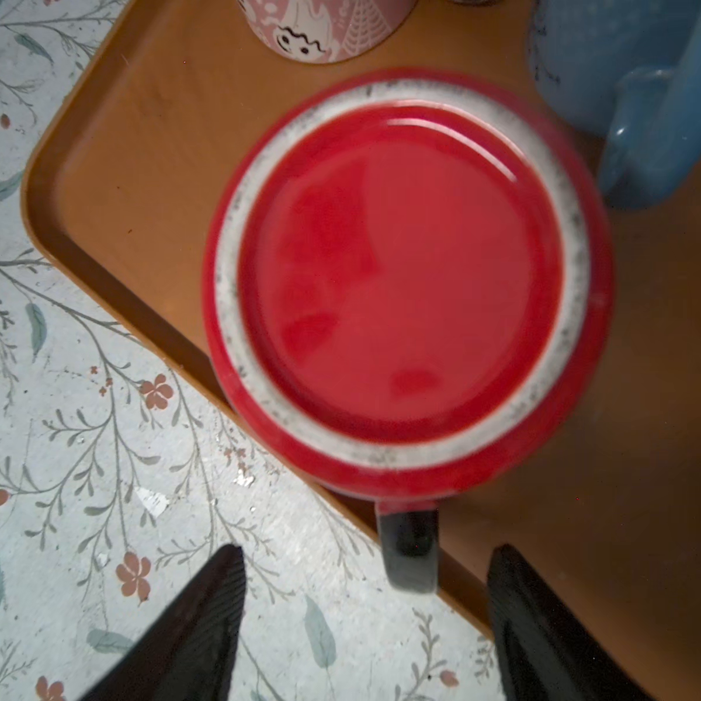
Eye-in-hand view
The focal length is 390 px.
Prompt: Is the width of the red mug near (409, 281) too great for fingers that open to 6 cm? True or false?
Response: True.

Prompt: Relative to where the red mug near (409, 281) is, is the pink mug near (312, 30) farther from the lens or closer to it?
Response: Farther.

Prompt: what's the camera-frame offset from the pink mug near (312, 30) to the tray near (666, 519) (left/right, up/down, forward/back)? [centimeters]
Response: Right 12.6 cm / down 17.5 cm / back 2.1 cm.

